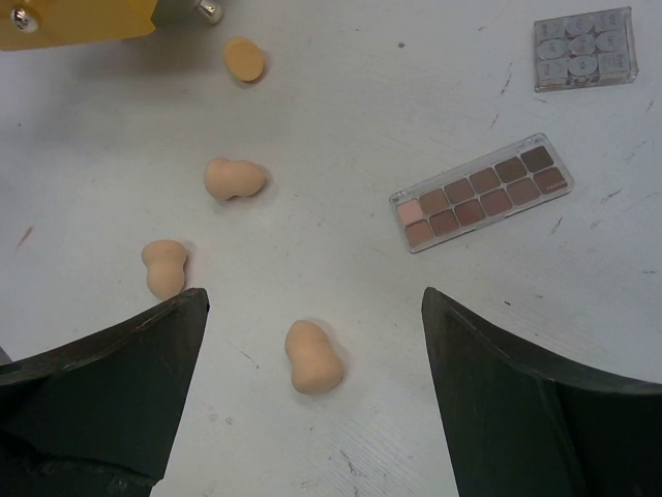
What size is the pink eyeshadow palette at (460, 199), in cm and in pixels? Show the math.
Actual size ≈ 13.1 cm
Opposite edges: (398, 225), (559, 160)
Size in the image = √((559 − 398)² + (225 − 160)²) = 174 px
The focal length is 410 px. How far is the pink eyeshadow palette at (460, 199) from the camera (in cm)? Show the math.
Depth = focal length × actual size ÷ size in the image = 410 × 13.1 ÷ 174 = 30.9 cm
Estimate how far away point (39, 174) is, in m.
0.510
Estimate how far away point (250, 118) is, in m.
0.425
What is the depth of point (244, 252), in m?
0.375
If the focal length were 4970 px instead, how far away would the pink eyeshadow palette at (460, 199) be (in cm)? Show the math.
Depth = focal length × actual size ÷ size in the image = 4970 × 13.1 ÷ 174 = 374.2 cm
